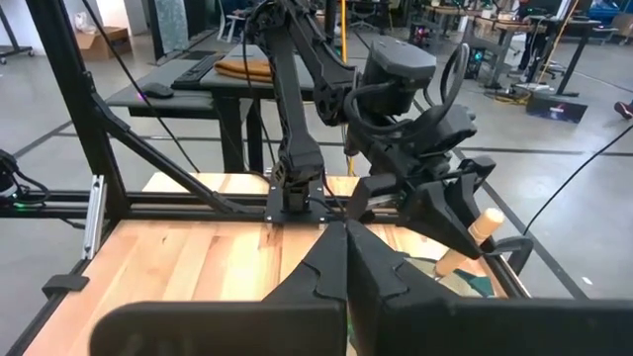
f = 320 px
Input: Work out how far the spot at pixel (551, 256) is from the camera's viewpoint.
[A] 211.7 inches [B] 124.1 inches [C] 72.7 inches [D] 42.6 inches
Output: [C]
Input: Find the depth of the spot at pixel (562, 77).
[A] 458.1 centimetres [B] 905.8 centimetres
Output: [A]
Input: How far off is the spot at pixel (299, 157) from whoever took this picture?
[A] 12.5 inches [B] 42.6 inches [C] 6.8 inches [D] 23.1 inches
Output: [D]
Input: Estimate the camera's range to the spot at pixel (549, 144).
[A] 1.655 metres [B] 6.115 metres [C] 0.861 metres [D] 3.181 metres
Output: [D]
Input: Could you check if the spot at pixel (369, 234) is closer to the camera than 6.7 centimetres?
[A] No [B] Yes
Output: [A]
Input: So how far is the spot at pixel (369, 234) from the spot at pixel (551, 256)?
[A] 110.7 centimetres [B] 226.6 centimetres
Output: [B]
